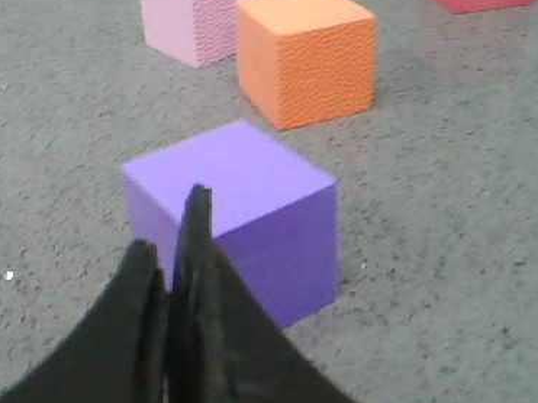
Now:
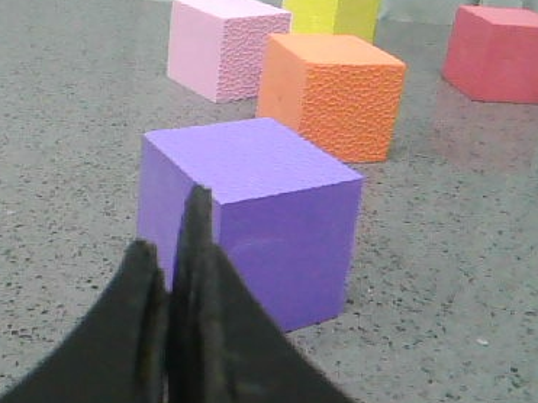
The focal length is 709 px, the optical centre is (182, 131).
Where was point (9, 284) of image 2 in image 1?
[24, 319]
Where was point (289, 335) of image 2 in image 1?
[289, 330]
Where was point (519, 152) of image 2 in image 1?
[503, 71]
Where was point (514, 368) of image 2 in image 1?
[505, 329]
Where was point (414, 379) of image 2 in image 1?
[410, 357]
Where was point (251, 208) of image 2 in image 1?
[234, 236]
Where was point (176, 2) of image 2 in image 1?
out of view
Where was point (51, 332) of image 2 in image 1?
hidden
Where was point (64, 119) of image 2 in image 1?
[52, 116]
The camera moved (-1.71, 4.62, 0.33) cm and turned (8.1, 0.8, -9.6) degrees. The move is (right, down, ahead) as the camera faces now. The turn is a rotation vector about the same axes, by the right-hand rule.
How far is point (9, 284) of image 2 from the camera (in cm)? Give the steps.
In image 1: (24, 319)
Lens distortion: small
With the camera's turn undone = (24, 319) rotated by (-8.1, -0.8, 9.6) degrees = (-33, 400)
Disparity in y = 400 - 284 = 116 px
Pixels from centre = 400 - 131 = 269 px
Depth = (focal length * move down - pixels from centre * move ahead) / disparity = (709 * 4.62 - 269 * 0.33) / 116 = (3275.58 - 88.77) / 116 = 3186.81 / 116 = 27.5 cm
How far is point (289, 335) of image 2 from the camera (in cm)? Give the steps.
In image 1: (289, 330)
Lens distortion: small
With the camera's turn undone = (289, 330) rotated by (-8.1, -0.8, 9.6) degrees = (239, 458)
Disparity in y = 458 - 335 = 123 px
Pixels from centre = 458 - 131 = 327 px
Depth = (focal length * move down - pixels from centre * move ahead) / disparity = (709 * 4.62 - 327 * 0.33) / 123 = (3275.58 - 107.91) / 123 = 3167.67 / 123 = 25.8 cm
